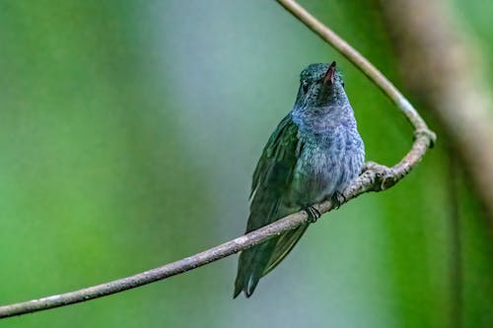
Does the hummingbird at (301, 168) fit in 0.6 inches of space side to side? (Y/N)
N.
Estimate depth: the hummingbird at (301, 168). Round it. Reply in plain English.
The hummingbird at (301, 168) sits 15 inches from the camera.
